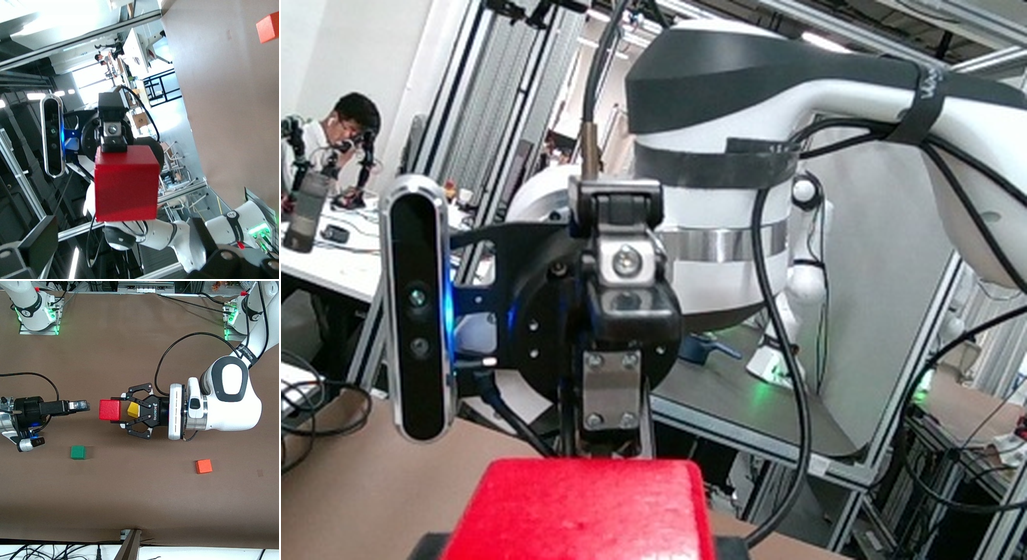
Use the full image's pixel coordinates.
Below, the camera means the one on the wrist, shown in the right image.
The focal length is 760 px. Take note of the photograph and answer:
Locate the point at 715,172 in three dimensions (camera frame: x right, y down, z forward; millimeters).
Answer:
(33, -58, 410)

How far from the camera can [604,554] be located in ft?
0.44

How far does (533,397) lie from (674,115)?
168 mm

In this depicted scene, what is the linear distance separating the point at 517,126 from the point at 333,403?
0.90m

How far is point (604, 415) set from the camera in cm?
30.9

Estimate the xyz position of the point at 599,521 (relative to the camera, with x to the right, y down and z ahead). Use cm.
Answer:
(-1.0, 4.6, 14.5)

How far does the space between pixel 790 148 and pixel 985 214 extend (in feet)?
0.46

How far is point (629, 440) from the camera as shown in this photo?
1.041 feet

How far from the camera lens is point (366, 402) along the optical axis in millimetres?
1233

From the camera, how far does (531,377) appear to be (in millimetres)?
323

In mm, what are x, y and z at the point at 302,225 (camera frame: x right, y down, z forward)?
(-945, -147, 2001)

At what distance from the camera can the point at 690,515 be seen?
147 millimetres

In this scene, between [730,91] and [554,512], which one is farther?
[730,91]

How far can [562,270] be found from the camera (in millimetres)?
313

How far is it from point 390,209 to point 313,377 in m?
1.05

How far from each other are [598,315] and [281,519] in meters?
0.76

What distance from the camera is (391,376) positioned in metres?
0.30

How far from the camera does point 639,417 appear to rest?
0.32 meters

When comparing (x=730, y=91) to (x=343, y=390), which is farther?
(x=343, y=390)

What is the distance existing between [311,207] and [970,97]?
1.94 metres

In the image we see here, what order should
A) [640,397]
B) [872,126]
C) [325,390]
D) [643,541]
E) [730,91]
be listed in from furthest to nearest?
1. [325,390]
2. [872,126]
3. [730,91]
4. [640,397]
5. [643,541]

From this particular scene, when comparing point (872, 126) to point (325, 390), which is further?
point (325, 390)

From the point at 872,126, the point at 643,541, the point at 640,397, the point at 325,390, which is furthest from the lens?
the point at 325,390
